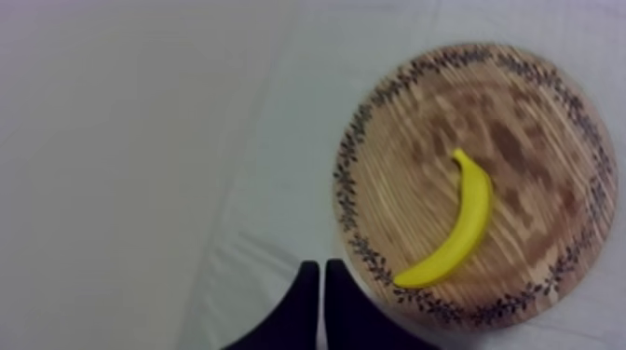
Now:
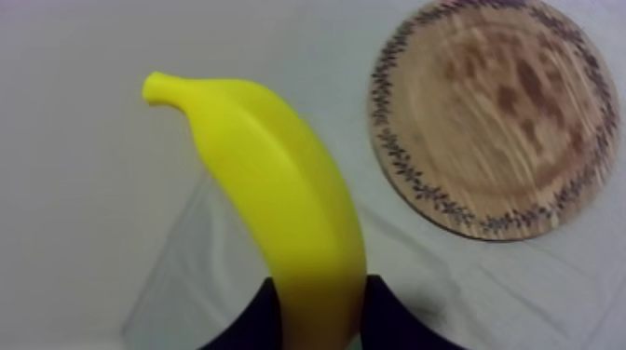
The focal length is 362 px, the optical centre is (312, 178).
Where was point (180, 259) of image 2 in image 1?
out of view
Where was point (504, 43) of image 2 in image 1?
[473, 106]
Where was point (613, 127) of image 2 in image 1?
[608, 174]
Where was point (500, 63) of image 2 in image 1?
[471, 131]
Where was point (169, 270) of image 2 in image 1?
out of view
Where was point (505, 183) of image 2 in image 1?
[493, 268]
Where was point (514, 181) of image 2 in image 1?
[503, 263]
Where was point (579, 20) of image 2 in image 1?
[552, 54]
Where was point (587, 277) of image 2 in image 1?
[598, 344]
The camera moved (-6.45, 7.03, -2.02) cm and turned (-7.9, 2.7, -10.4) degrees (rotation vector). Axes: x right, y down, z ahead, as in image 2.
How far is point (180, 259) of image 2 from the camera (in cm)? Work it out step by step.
Match in image 1: out of view, so can't triangulate
Estimated depth ≈ 56.7 cm
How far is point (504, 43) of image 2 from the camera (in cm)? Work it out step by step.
Match in image 1: (473, 106)
Lens distortion: too large to triangulate
Estimated depth ≈ 37.7 cm
